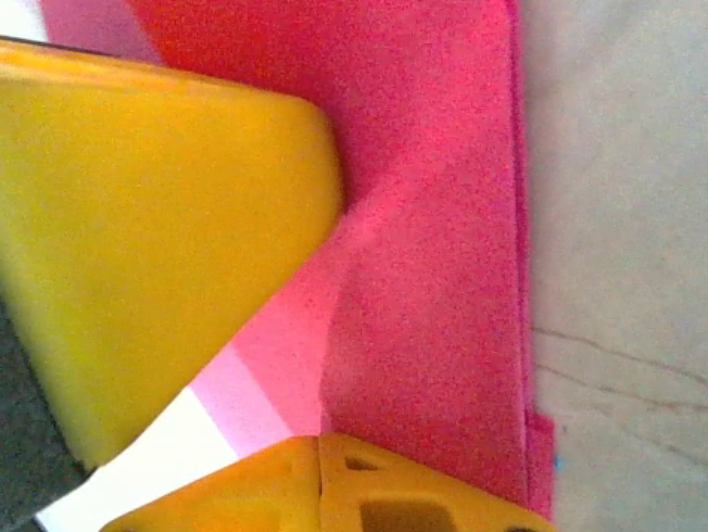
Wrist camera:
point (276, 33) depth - 6.7 cm
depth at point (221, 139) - 5.2 cm
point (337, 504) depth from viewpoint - 6.9 cm
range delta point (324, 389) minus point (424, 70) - 3.3 cm
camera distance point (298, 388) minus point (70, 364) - 4.8 cm
